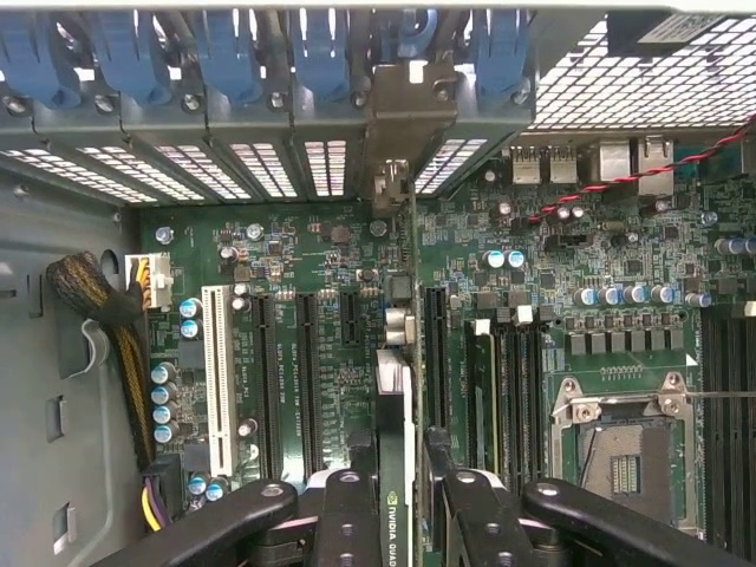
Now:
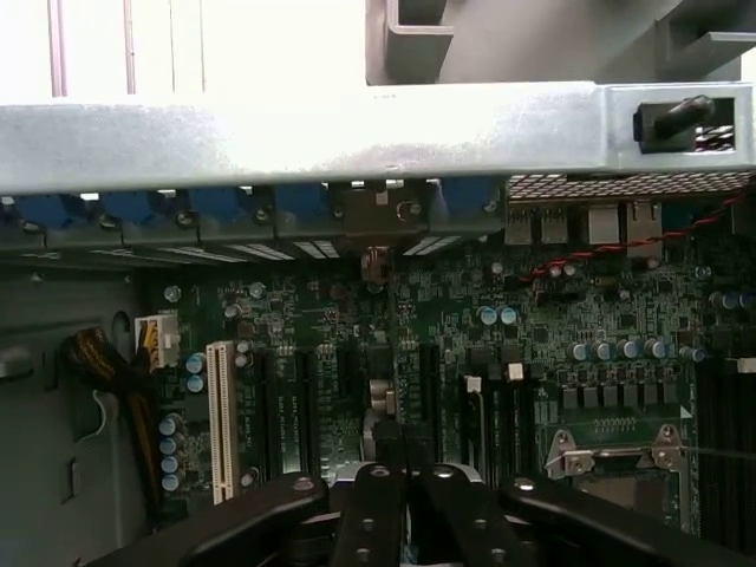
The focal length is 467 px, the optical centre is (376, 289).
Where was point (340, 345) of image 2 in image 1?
[342, 290]
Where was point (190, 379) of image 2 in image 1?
[184, 324]
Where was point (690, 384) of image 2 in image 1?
[695, 331]
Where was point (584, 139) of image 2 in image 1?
out of view
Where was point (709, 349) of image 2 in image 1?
[714, 295]
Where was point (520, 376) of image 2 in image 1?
[529, 318]
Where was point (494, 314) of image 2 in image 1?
[501, 257]
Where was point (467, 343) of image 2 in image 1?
[473, 288]
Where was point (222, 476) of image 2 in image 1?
[219, 425]
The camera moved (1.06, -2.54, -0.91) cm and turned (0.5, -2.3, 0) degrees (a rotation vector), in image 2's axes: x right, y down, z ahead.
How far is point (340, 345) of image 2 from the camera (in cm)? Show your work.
Same point in image 1: (342, 290)
Lens distortion: small
Without the rotation = (342, 290) rotated by (-0.5, 2.3, 0) degrees = (361, 294)
Shift in y = 294 − 345 = -51 px
Pixels from centre = 294 − 289 = 5 px
Depth = (focal length × move down − pixels from centre × move ahead) ÷ shift = (467 × (-2.54) − 5 × (-0.91)) ÷ (-51) = (-1186.18 − (-4.55)) ÷ (-51) = -1181.63 ÷ (-51) = 23.2 cm
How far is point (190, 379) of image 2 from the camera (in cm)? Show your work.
Same point in image 1: (184, 324)
Lens distortion: small
Without the rotation = (184, 324) rotated by (-0.5, 2.3, 0) degrees = (205, 328)
Shift in y = 328 − 379 = -51 px
Pixels from centre = 328 − 289 = 39 px
Depth = (focal length × move down − pixels from centre × move ahead) ÷ shift = (467 × (-2.54) − 39 × (-0.91)) ÷ (-51) = (-1186.18 − (-35.49)) ÷ (-51) = -1150.69 ÷ (-51) = 22.6 cm
